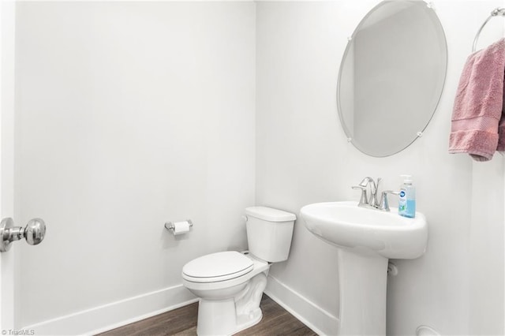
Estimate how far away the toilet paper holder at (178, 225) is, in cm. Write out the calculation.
Edge pixels: (164, 227), (192, 224)
Real size ~ 20.0 cm
Apparent size = sqrt((192 - 164)**2 + (227 - 224)**2) = 28 px
Focal length ~ 240 px
Depth = focal length * real size / apparent size = 240 * 20.0 / 28 = 171.4 cm
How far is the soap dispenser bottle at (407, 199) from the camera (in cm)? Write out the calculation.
Edge pixels: (407, 175), (407, 217)
Real size ~ 18.0 cm
Apparent size = 217 - 175 = 42 px
Depth = focal length * real size / apparent size = 240 * 18.0 / 42 = 102.9 cm
